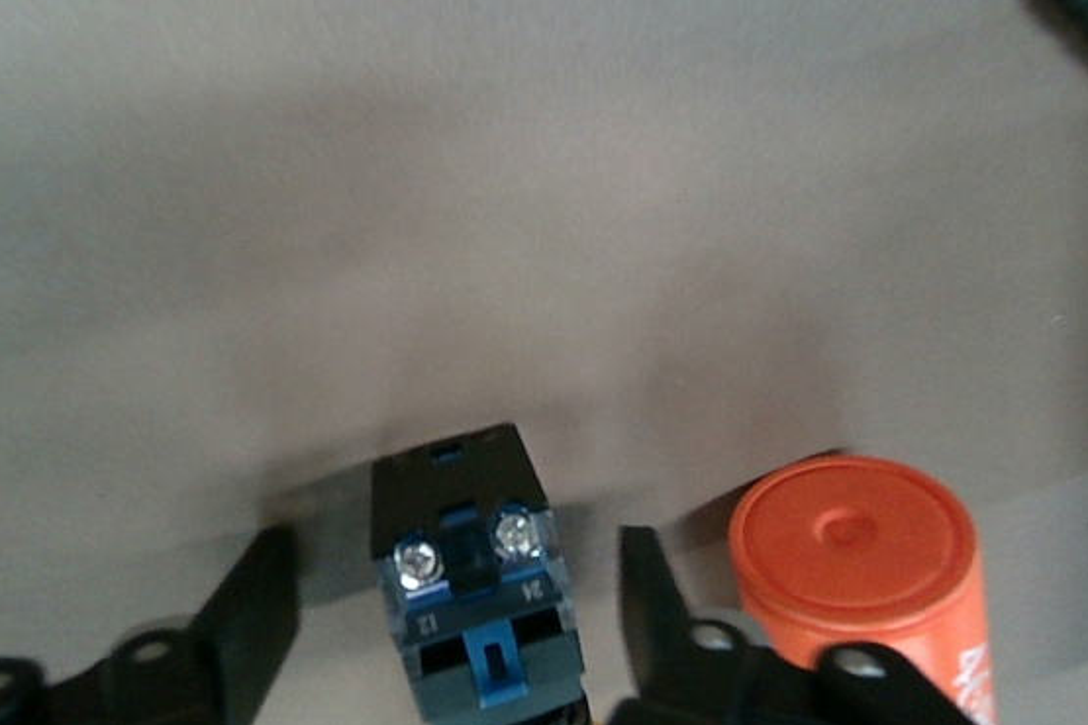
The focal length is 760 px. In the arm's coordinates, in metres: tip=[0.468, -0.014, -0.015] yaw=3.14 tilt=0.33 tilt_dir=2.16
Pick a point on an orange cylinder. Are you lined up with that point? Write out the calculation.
Orange cylinder: at (851, 549)
Where the gripper would land: (460, 562)
Gap right in the image: about 0.074 m
Gap up in the image: about 0.013 m
Image right, in the arm's axes = (cos(yaw), sin(yaw)) = (cos(3.14), sin(3.14)) = (-1.000, 0.002)
Image up, in the arm's axes = (-sin(yaw), cos(yaw)) = (-0.002, -1.000)
Move = gap right * image right + gap up * image up = 0.074 * (-1.000, 0.002) + 0.013 * (-0.002, -1.000) = (-0.074, -0.013) m
Goal = tip + move = (0.468, -0.014) + (-0.074, -0.013) = (0.394, -0.027) m
Length of the move = sqrt((-0.074)^2 + (-0.013)^2) = 0.075 m
Lined up (within 0.02 m)? 0.075 >= 0.02, so no
